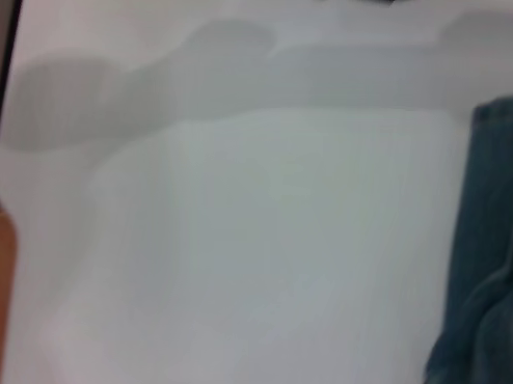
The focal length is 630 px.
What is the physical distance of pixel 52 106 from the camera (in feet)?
1.422

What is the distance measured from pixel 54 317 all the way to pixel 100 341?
0.103 ft

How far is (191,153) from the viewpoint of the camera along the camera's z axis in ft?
1.267

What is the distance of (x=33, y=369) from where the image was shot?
1.069 ft

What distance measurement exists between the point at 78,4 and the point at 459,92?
0.968 feet

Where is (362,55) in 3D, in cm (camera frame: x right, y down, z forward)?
(6.8, -8.8, 40.4)

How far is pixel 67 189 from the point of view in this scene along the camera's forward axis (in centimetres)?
38.9

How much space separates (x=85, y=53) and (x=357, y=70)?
196 millimetres

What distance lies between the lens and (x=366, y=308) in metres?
0.307

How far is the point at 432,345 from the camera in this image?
292mm

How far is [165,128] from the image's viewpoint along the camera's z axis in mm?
402

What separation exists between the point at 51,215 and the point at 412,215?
209 mm

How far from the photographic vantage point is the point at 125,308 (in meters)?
0.336

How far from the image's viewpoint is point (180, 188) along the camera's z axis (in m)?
0.373

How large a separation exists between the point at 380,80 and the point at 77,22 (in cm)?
23.6

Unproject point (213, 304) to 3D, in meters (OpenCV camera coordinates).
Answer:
(-0.022, 0.058, 0.326)

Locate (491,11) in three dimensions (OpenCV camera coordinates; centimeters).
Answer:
(15.2, -11.7, 40.4)

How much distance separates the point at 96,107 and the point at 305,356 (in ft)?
0.736
